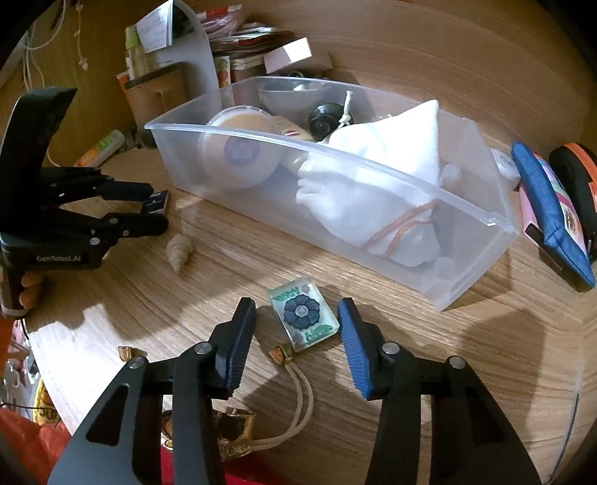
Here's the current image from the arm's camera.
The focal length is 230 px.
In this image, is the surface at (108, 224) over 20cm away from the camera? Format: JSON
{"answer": false}
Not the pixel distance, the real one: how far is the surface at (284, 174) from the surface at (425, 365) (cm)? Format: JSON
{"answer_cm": 11.0}
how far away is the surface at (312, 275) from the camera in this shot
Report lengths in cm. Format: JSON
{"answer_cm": 14.2}
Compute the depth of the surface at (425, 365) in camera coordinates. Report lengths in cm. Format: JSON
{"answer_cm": 6.4}
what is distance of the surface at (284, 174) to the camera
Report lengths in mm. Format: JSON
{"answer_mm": 118}
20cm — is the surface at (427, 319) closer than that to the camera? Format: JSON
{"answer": true}
